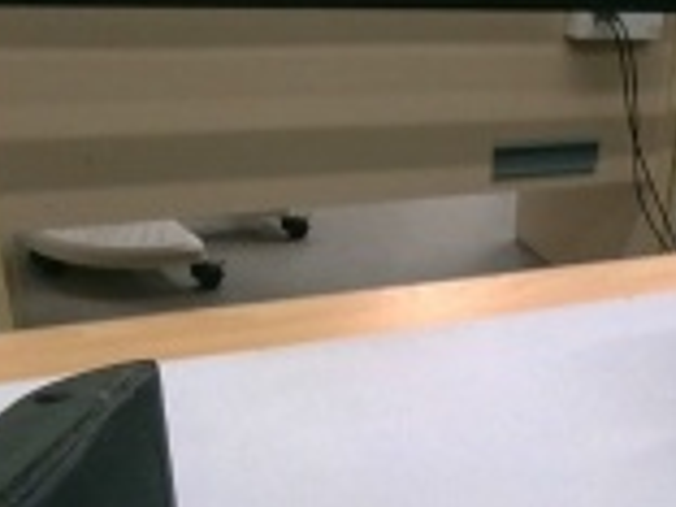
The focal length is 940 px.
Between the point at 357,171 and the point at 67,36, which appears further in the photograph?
the point at 357,171

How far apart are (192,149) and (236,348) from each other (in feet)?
3.336

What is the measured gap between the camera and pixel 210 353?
19.29 inches

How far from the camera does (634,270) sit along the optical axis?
592 mm

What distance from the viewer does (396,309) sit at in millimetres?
533

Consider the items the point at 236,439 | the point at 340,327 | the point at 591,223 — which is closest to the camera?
the point at 236,439

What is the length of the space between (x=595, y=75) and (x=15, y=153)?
3.003ft

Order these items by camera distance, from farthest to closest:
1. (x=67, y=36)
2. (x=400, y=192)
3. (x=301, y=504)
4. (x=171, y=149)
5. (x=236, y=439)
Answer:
(x=400, y=192) → (x=171, y=149) → (x=67, y=36) → (x=236, y=439) → (x=301, y=504)

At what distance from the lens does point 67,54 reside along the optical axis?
1.381 metres

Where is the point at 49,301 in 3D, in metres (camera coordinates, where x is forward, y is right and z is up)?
(2.018, -0.563, -0.102)

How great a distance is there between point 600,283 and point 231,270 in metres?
1.617

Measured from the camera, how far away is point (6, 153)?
1.417m

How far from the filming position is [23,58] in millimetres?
1371

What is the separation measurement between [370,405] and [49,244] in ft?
5.599

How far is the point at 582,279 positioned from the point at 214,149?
0.985 m

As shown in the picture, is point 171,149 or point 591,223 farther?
point 591,223

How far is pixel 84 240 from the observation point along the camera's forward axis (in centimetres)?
198.6

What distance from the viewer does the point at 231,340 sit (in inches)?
19.92

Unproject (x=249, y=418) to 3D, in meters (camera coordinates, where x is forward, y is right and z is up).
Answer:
(0.390, -0.035, -0.067)

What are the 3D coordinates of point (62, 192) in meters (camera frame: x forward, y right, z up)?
(1.457, -0.384, 0.082)

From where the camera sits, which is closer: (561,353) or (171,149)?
(561,353)

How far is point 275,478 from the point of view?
35.1 centimetres

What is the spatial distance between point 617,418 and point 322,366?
135 millimetres
